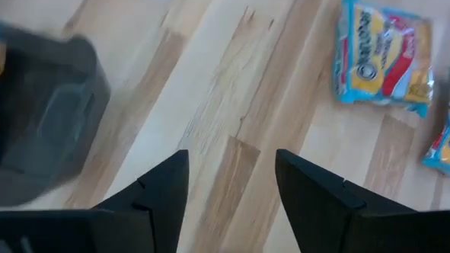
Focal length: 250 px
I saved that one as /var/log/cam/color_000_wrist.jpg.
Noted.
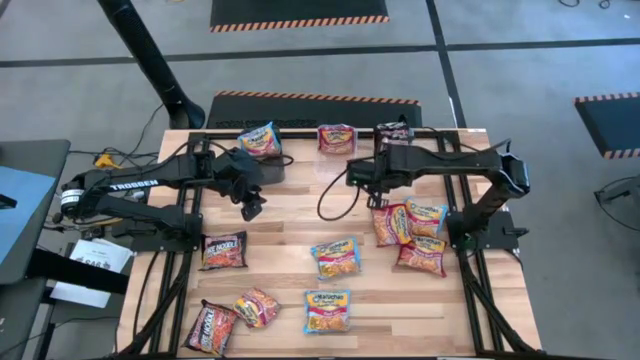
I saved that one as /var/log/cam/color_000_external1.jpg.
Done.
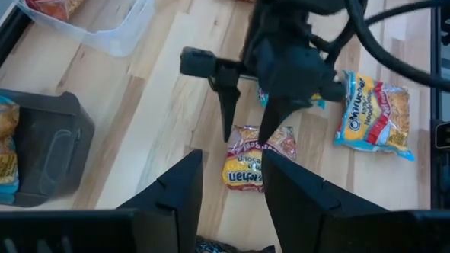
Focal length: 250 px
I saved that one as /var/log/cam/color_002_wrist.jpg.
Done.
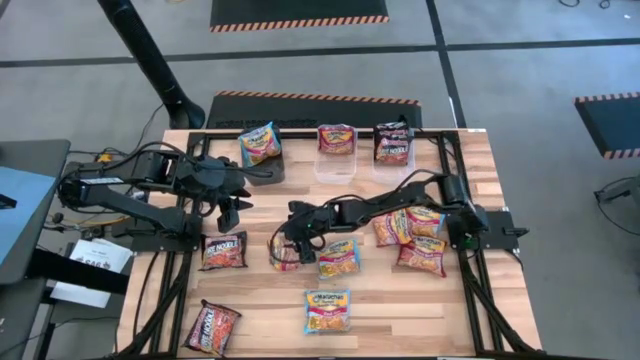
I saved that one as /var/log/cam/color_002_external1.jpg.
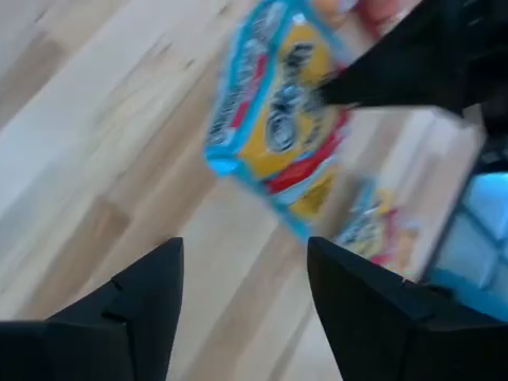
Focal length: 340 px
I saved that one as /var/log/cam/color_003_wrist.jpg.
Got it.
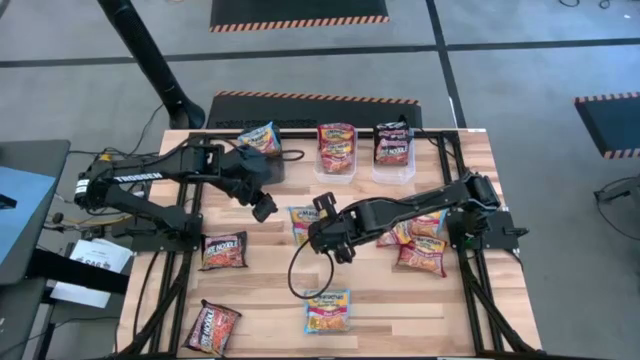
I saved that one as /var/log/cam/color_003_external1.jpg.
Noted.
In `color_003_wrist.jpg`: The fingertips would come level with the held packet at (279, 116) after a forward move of 11.1 centimeters.
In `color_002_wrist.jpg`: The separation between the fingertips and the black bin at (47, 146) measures 35.6 centimeters.
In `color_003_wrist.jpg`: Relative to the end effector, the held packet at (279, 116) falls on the right.
